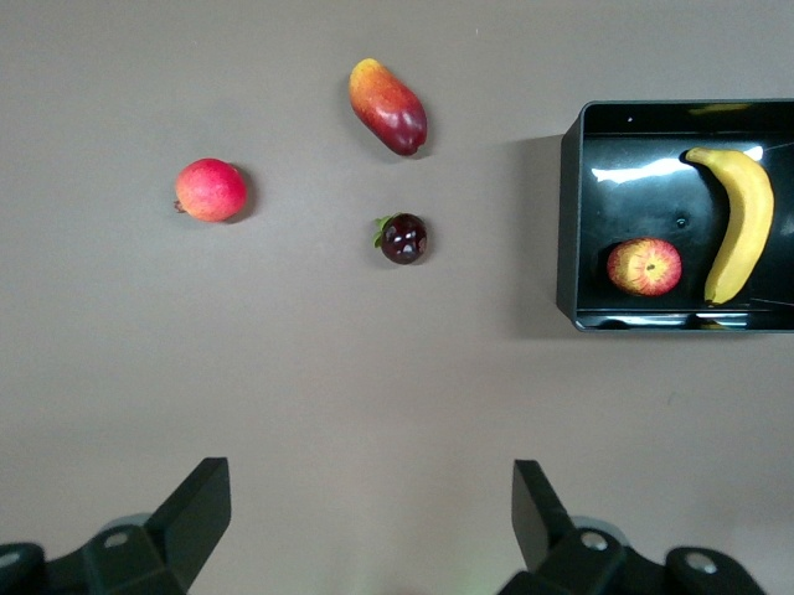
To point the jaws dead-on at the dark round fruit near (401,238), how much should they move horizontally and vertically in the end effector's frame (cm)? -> Right: 1.0 cm / up: 10.2 cm.
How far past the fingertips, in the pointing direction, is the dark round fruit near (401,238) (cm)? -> About 41.4 cm.
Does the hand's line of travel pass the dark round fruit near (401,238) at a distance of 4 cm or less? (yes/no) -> No.
